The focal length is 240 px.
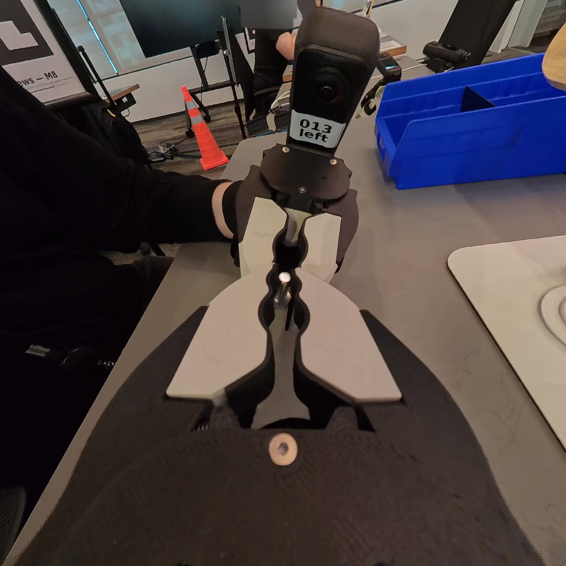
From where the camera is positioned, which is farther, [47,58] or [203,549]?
[47,58]

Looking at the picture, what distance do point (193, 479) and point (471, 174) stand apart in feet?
1.548

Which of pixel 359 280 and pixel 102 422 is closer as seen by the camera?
pixel 102 422

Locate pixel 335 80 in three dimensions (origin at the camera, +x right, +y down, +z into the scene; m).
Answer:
(0.030, -0.115, 0.134)

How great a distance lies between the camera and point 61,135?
29.5cm

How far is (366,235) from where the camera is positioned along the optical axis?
0.331 m

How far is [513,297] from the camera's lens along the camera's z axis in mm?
229

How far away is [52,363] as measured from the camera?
243 millimetres

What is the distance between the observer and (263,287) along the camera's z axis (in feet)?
0.352

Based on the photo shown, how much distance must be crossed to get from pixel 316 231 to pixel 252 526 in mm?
157

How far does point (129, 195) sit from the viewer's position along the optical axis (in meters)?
0.356

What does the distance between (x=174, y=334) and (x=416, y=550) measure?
79 millimetres

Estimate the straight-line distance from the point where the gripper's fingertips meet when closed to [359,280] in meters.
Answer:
0.164

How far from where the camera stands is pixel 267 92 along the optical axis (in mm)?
1890

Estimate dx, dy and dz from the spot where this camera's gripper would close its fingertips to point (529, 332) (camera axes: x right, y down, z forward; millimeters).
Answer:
(212, 51, 60)

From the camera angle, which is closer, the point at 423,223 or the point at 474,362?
the point at 474,362

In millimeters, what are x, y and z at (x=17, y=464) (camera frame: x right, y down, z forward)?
(-242, 165, 216)

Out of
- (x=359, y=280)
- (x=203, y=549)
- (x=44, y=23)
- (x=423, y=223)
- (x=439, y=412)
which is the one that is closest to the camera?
(x=203, y=549)

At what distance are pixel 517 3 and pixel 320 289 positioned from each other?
5.702 meters

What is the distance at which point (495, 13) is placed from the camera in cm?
80.3

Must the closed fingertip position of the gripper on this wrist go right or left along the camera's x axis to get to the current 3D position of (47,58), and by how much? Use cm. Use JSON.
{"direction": "left", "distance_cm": 53.3}

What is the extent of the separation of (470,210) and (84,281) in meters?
0.511

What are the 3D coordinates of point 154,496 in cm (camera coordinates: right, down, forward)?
(-2.4, 3.9, 4.4)

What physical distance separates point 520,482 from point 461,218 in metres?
0.284

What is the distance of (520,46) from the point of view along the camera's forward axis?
11.035 feet

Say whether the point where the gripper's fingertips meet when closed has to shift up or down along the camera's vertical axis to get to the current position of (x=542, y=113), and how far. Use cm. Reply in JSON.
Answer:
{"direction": "up", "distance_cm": 19.3}

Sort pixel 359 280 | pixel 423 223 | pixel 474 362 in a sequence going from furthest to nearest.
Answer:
pixel 423 223 → pixel 359 280 → pixel 474 362
